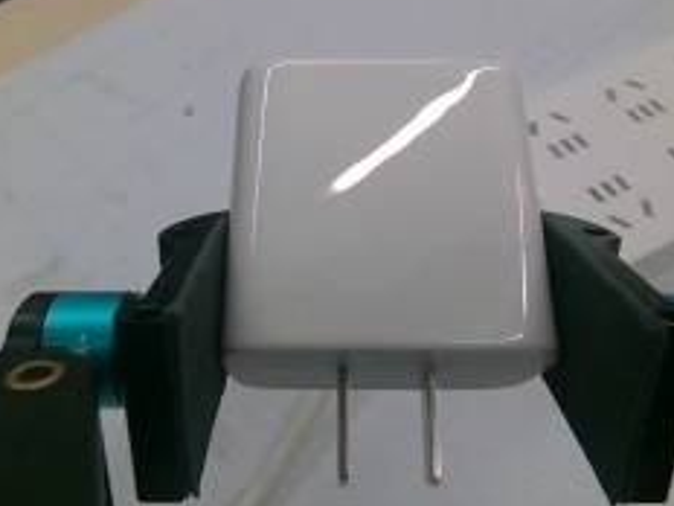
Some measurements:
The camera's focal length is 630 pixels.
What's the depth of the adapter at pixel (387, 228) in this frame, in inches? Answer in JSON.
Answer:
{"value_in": 4.0}
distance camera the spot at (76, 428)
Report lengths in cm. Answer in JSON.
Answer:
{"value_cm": 6.2}
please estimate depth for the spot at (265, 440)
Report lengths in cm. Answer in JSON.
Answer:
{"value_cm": 22.7}
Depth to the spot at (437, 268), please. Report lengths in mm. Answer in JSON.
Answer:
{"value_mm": 98}
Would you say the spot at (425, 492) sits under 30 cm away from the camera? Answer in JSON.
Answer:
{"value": true}
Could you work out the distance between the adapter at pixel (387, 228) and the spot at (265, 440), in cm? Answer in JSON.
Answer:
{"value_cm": 14.9}
